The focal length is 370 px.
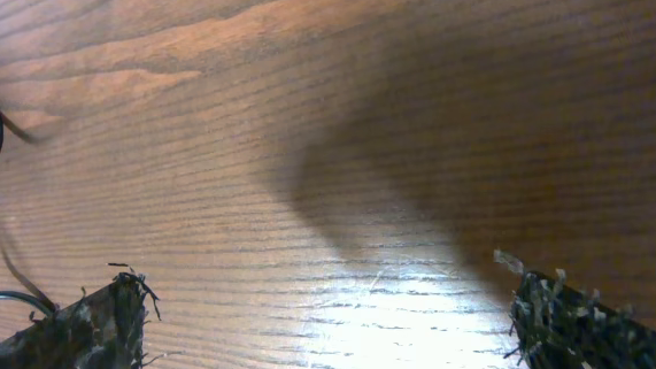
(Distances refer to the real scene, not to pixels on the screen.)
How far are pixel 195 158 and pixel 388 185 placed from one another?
85 millimetres

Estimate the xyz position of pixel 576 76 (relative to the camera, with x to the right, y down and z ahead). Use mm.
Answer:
(68, -29, 101)

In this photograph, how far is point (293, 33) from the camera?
0.137 m

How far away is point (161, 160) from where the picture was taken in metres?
0.167

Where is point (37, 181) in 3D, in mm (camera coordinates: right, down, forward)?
(-168, -2, 210)

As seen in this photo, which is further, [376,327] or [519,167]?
[376,327]

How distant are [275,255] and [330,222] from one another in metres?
0.027

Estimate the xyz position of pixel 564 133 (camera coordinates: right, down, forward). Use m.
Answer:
(0.065, -0.014, 0.103)

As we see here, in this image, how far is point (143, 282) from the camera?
0.573 ft

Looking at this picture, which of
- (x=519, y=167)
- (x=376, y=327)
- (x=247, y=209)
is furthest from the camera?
(x=247, y=209)

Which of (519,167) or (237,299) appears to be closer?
(519,167)

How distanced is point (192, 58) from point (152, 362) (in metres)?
0.141

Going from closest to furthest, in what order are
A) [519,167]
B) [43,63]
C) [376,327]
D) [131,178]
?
[519,167] < [376,327] < [131,178] < [43,63]

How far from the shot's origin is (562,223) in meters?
0.104

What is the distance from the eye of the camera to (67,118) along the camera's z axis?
19.6cm

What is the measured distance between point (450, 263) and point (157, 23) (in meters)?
0.159

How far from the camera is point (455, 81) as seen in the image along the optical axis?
0.375ft

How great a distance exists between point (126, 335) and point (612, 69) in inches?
5.55

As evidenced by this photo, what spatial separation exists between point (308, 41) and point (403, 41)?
35 mm

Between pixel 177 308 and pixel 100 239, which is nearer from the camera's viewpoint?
pixel 177 308

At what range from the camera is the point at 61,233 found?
20.2 centimetres

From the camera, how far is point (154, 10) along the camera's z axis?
16.7 centimetres

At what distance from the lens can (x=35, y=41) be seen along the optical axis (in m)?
0.207
